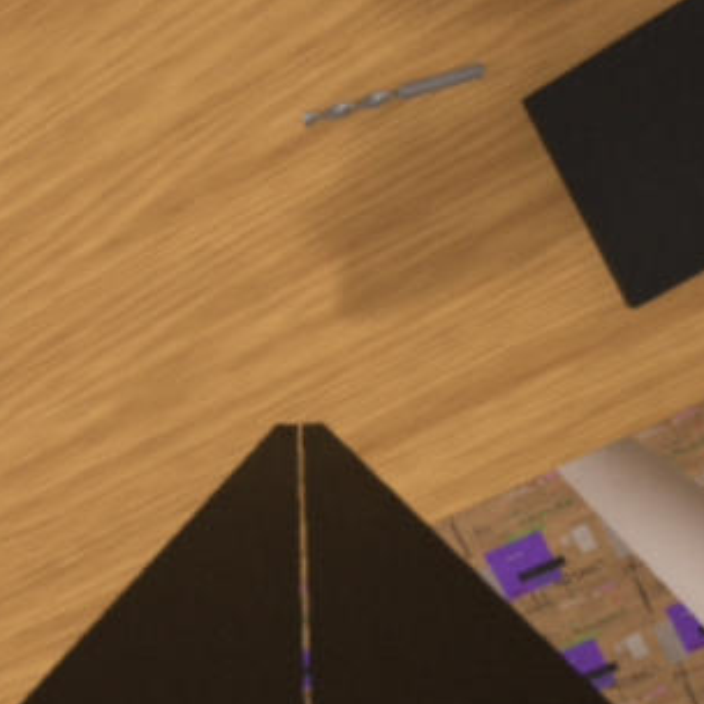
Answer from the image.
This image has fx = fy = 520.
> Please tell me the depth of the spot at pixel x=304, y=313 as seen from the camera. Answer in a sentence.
The distance from the camera to the spot at pixel x=304, y=313 is 234 millimetres.
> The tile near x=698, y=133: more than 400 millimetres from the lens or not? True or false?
false
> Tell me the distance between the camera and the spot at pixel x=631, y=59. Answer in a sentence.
In this image, the depth of the spot at pixel x=631, y=59 is roughly 212 millimetres.
